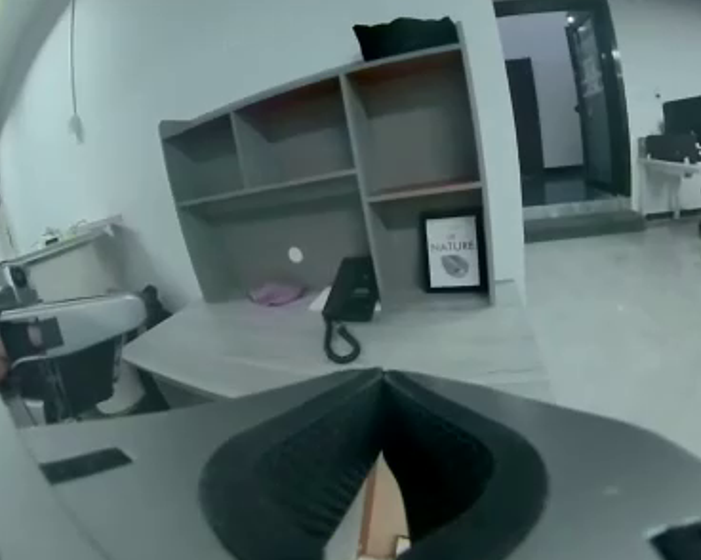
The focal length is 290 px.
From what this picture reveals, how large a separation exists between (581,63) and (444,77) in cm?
373.2

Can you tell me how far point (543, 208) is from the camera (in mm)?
2720

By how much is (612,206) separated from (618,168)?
0.47m

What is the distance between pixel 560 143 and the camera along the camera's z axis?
2.86 metres

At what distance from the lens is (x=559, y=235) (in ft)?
8.63

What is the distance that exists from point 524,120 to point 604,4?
176.7cm

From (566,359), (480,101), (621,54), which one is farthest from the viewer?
(621,54)

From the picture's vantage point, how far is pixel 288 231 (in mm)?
858

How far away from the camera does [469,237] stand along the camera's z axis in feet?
2.13

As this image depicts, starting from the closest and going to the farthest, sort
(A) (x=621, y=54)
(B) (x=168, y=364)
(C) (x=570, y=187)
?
(B) (x=168, y=364) → (A) (x=621, y=54) → (C) (x=570, y=187)

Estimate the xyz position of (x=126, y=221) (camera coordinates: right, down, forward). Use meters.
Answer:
(-1.052, -0.224, 1.149)

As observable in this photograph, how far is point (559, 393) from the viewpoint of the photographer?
3.637 ft

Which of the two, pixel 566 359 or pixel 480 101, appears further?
pixel 566 359

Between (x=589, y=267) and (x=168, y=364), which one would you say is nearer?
(x=168, y=364)

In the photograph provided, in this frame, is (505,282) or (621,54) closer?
(505,282)

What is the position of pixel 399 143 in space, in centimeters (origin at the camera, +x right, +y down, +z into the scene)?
(11.6, -33.1, 63.2)

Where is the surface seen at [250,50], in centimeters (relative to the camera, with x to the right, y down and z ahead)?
(-30.9, -63.8, 63.4)

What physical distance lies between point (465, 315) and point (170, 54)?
4.061 feet

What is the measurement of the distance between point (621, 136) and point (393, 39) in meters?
3.48

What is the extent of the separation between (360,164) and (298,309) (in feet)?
1.45

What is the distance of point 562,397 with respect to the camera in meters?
1.08

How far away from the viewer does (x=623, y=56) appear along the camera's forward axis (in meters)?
1.59

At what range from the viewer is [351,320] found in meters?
0.67
